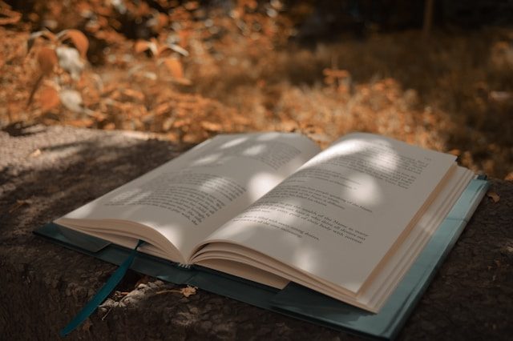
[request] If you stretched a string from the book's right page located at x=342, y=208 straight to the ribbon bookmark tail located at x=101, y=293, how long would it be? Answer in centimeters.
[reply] 16.1 centimeters
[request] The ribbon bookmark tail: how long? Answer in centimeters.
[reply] 7.7 centimeters
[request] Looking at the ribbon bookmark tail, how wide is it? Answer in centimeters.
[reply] 0.7 centimeters
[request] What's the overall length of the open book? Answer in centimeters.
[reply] 26.3 centimeters
